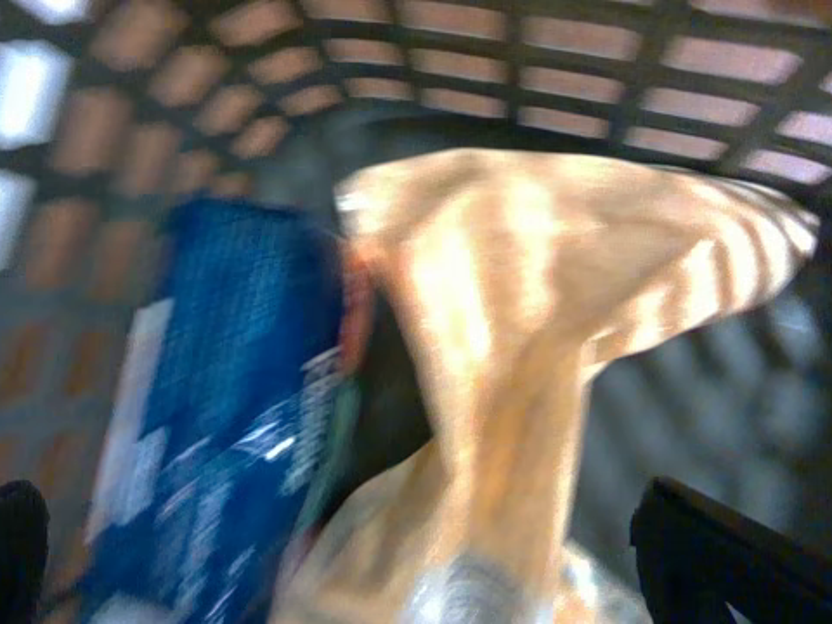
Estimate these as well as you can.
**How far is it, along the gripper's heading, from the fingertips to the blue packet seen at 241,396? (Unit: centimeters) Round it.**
Roughly 7 cm.

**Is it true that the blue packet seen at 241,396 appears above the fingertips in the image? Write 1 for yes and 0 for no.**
1.

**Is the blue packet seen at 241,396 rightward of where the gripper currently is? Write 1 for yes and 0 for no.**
0

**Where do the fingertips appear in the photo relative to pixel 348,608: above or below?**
Above.

